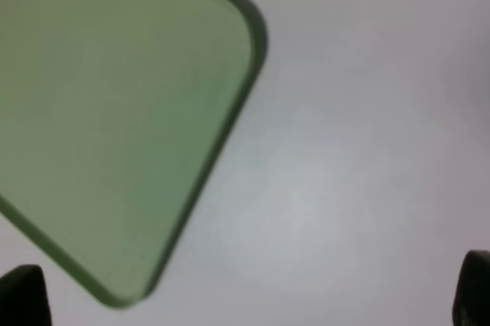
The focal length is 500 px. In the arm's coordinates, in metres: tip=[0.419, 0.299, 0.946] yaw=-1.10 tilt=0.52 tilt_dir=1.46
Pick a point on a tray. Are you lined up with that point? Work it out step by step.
Tray: at (86, 123)
Going straight down, the gripper lands at: (382, 183)
Gap right in the image ≈ -0.239 m
Gap up in the image ≈ 0.036 m
Image right, in the arm's axes = (cos(yaw), sin(yaw)) = (cos(-1.10), sin(-1.10)) = (0.454, -0.891)
Image up, in the arm's axes = (-sin(yaw), cos(yaw)) = (0.891, 0.454)
Move = gap right × image right + gap up × image up = -0.239 × (0.454, -0.891) + 0.036 × (0.891, 0.454) = (-0.076, 0.229) m
New position = tip + move = (0.419, 0.299) + (-0.076, 0.229) = (0.343, 0.528) m
Length of the move = √((-0.076)² + 0.229²) = 0.241 m
Lined up (within 0.02 m)? 0.241 ≥ 0.02, so no
